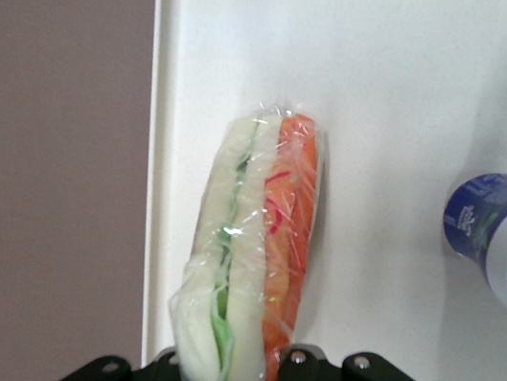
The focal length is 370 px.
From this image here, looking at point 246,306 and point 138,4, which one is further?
point 138,4

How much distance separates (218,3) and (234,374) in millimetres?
186

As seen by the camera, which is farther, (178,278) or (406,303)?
(178,278)

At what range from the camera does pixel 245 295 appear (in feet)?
0.401

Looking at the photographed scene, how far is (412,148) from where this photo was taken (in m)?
0.198

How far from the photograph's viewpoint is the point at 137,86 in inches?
8.90

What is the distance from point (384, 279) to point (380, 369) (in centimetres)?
12.2

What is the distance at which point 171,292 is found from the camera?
0.790 ft

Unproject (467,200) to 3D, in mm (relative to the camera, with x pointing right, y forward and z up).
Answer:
(107, 179, -5)

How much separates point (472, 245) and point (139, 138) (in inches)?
7.53

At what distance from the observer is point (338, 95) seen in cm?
20.1

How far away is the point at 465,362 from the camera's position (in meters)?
0.210

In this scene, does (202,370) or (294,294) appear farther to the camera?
(294,294)

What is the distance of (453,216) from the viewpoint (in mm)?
187

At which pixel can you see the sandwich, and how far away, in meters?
(253, 266), 0.131 meters

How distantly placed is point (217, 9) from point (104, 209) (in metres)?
0.141

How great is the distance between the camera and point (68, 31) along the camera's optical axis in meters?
0.229

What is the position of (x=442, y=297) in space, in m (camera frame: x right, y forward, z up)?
(0.110, 0.207, -0.062)
